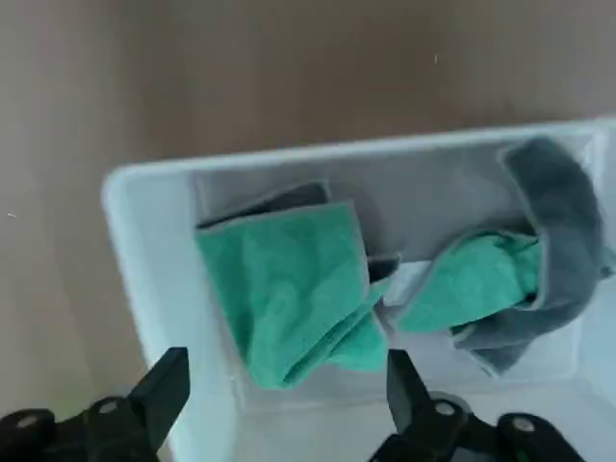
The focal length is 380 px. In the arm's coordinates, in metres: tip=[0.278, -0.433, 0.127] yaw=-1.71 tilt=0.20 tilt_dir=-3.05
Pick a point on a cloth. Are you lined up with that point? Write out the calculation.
Cloth: at (290, 274)
Where the gripper would land: (292, 266)
Gap right in the image ≈ -0.002 m
Gap up in the image ≈ -0.006 m
Image right, in the arm's axes = (cos(yaw), sin(yaw)) = (cos(-1.71), sin(-1.71)) = (-0.139, -0.990)
Image up, in the arm's axes = (-sin(yaw), cos(yaw)) = (0.990, -0.139)
Move = gap right × image right + gap up × image up = -0.002 × (-0.139, -0.990) + (-0.006) × (0.990, -0.139) = (-0.006, 0.003) m
New position = tip + move = (0.278, -0.433) + (-0.006, 0.003) = (0.272, -0.430) m
Distance to move = √((-0.006)² + 0.003²) = 0.007 m
Lined up (within 0.02 m)? 0.007 < 0.02, so yes
